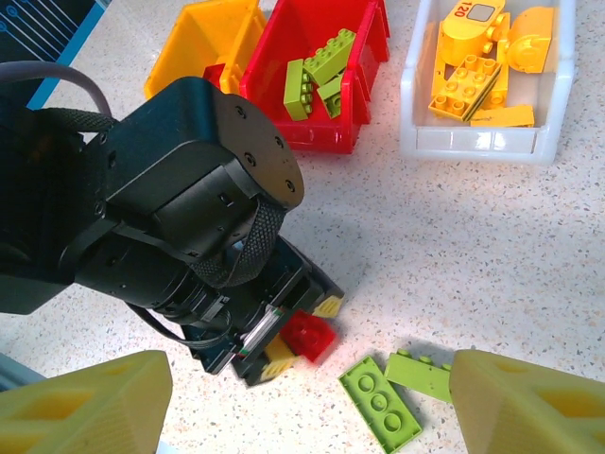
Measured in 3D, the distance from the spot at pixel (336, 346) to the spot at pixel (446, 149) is 19.2 cm.
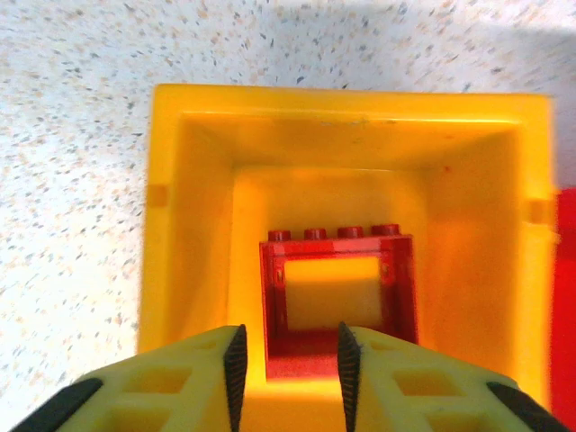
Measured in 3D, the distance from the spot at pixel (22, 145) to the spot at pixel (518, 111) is 23.1 cm.
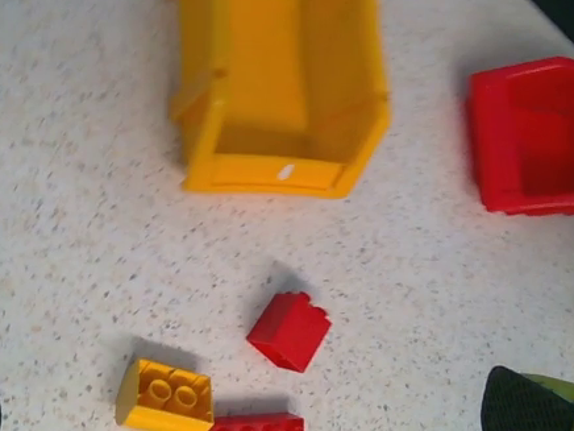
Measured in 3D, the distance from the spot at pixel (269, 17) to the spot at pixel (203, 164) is 15.3 cm.
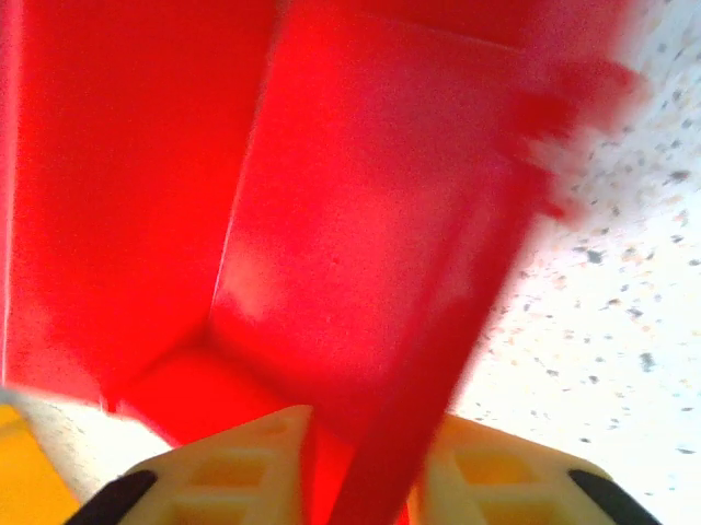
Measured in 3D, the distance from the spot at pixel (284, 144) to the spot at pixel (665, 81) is 11.6 cm.
